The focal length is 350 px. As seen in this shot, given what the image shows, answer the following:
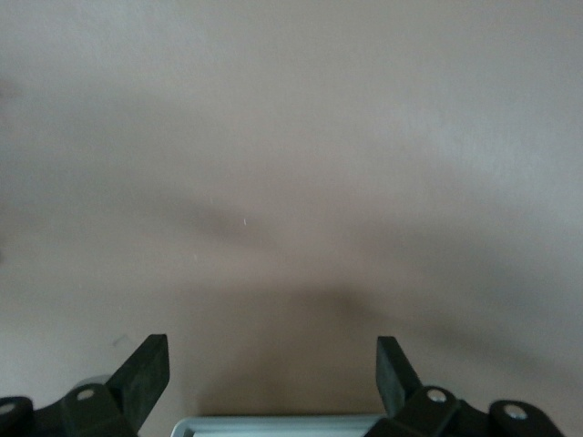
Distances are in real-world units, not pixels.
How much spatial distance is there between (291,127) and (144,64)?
132 millimetres

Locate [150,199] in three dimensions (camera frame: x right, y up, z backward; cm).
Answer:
(-13.1, 2.1, -32.0)

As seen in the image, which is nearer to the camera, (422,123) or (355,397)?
(422,123)

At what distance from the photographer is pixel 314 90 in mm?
296

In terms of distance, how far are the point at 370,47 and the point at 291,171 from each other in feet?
0.395

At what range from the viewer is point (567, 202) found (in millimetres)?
320

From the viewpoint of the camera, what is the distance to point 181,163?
31.2cm

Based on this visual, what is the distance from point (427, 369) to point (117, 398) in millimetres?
336

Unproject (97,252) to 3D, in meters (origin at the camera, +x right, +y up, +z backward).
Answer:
(-0.187, -0.029, -0.333)

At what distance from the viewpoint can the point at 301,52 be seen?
28.8 centimetres

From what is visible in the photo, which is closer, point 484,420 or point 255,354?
point 484,420

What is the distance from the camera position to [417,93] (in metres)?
0.296

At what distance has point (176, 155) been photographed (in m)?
0.310

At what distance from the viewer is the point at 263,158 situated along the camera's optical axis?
311 millimetres

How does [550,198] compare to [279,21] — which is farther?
[550,198]

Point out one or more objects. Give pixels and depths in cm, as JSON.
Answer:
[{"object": "drawer", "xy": [274, 424], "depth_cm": 36.6}]

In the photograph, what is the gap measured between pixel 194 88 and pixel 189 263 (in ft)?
0.517

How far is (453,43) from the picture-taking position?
0.939 feet
